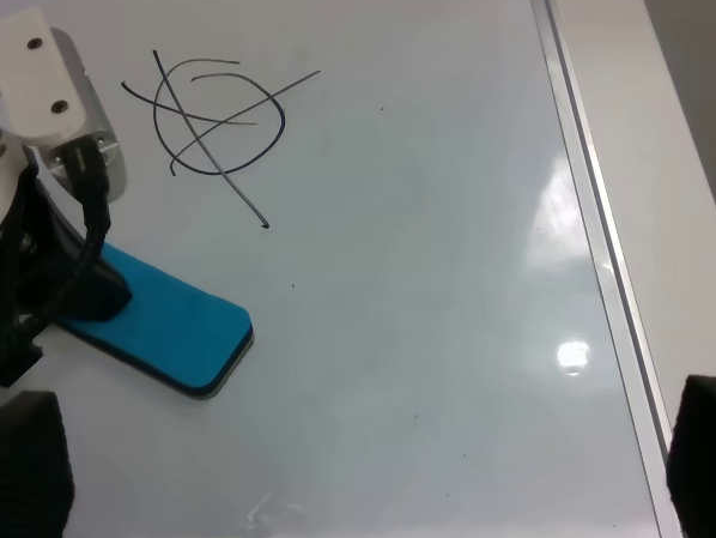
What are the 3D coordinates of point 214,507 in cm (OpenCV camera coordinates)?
(-7.0, 11.6, 35.2)

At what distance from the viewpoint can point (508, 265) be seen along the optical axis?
17.29 inches

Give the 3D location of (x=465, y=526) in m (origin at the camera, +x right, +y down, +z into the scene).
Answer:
(0.052, 0.125, 0.353)

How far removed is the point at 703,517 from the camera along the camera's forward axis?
4.12 inches

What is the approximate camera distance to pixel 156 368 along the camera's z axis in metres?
0.384

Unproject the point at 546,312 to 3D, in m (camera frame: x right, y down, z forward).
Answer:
(0.110, 0.025, 0.423)

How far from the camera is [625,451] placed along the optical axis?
1.245ft

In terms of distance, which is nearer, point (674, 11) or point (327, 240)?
point (327, 240)

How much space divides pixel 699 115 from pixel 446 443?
42.9cm

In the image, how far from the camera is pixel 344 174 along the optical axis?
0.470m

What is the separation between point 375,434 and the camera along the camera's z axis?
377mm

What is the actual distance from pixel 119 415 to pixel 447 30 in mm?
363

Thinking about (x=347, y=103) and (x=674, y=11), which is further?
(x=674, y=11)

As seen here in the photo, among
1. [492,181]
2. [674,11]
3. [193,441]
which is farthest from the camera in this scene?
[674,11]

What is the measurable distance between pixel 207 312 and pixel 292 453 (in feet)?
0.308

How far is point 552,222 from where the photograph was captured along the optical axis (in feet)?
1.502

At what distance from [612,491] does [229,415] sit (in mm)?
199

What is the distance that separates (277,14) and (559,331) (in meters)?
0.319

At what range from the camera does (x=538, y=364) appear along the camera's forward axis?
0.404 m

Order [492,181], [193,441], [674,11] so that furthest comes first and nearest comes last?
[674,11], [492,181], [193,441]

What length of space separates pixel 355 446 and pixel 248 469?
0.181ft

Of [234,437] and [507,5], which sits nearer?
[234,437]

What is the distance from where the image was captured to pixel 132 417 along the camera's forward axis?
37.7 centimetres
